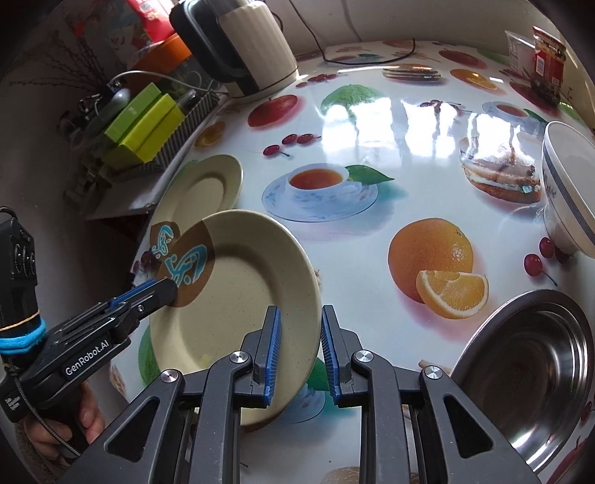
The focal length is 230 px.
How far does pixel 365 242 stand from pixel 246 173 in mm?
162

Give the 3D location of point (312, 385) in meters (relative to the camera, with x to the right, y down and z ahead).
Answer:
(0.010, 0.091, 0.138)

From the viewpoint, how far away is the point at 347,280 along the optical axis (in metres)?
0.158

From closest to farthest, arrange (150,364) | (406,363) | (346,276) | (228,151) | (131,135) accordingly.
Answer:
(406,363)
(346,276)
(150,364)
(228,151)
(131,135)

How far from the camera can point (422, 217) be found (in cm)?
15.3

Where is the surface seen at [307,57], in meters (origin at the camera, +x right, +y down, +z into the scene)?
(0.023, -0.432, 0.371)

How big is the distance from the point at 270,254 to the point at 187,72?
55.9 centimetres

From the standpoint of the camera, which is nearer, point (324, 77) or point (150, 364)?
point (150, 364)

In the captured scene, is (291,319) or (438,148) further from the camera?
(438,148)

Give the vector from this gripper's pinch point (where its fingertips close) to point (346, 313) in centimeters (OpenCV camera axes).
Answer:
(3.3, 0.5, 2.0)

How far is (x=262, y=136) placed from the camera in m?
0.270

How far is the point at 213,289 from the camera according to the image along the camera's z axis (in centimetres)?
15.8

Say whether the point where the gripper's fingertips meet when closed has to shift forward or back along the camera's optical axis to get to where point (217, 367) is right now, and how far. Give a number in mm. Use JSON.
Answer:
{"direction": "back", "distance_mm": 58}

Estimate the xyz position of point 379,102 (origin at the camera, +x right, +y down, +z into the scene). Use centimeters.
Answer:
(10.0, -18.3, 22.2)

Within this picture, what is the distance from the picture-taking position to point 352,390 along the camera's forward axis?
6.6 cm

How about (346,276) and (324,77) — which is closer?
(346,276)

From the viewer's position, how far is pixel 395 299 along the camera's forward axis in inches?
5.52

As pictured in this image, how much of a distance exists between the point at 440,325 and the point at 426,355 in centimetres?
2.1

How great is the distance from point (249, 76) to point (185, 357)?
394 millimetres

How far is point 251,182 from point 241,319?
156 millimetres

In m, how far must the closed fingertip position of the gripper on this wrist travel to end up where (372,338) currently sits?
0.052

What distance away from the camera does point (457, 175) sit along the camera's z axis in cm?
15.3

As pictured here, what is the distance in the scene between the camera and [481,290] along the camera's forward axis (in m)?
0.117

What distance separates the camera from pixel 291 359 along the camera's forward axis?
0.366ft

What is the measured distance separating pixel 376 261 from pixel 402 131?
14.4 cm

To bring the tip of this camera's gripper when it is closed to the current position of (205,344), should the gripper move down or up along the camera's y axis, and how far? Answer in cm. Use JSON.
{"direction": "down", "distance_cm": 2.9}

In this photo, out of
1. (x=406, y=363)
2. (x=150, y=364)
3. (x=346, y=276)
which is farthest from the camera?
(x=150, y=364)
